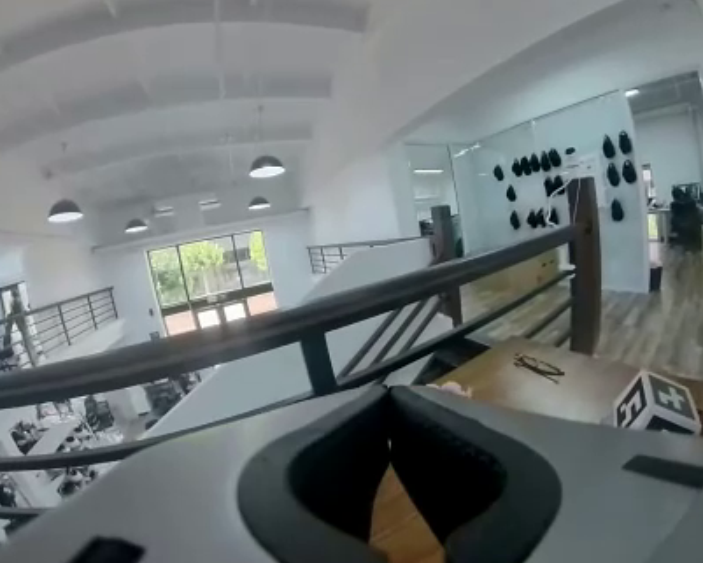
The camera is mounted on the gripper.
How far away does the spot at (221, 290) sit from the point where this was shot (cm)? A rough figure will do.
582

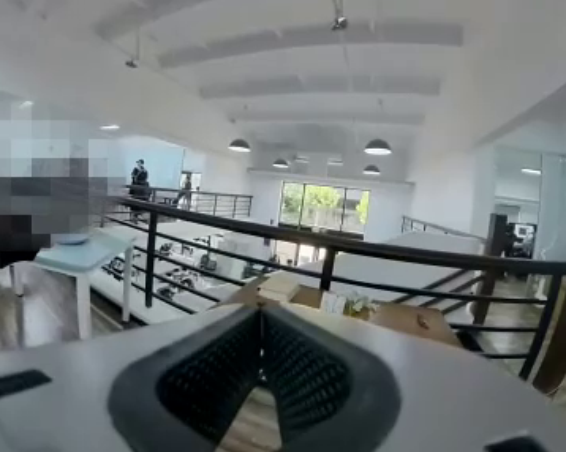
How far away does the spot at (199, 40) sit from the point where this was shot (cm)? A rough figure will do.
316

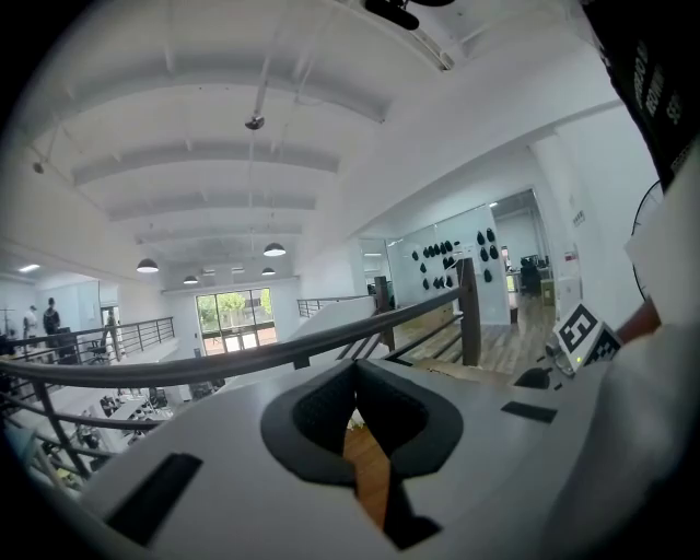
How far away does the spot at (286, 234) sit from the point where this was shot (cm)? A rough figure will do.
518

